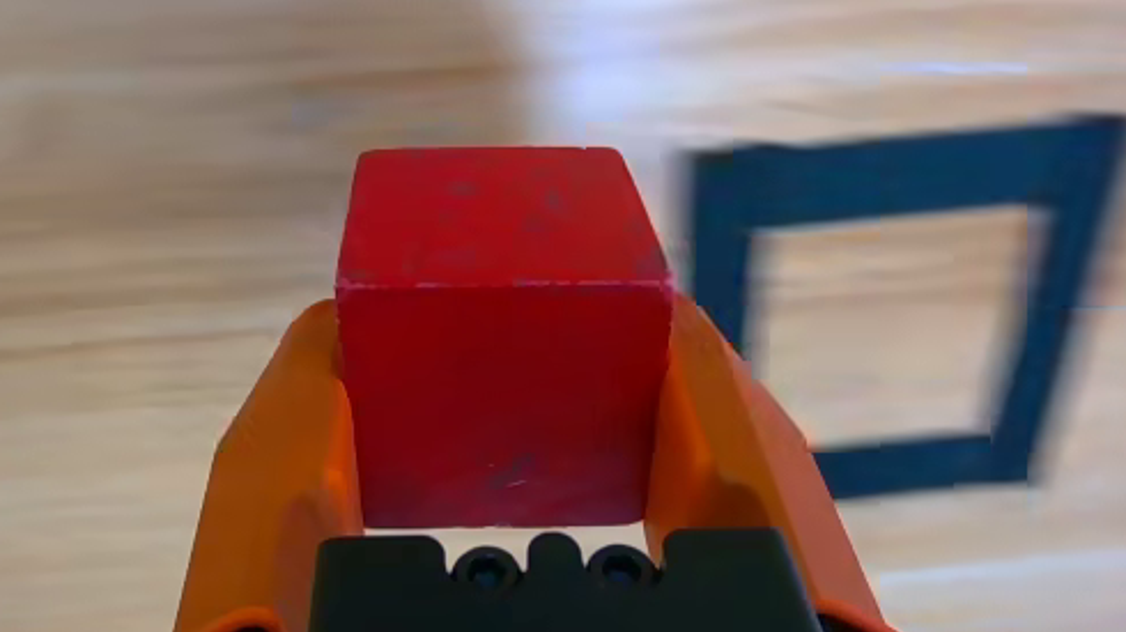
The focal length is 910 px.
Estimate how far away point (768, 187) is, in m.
0.196
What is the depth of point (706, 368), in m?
0.115
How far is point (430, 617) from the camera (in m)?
0.073
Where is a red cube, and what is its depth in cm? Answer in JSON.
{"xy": [502, 274], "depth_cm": 11.0}
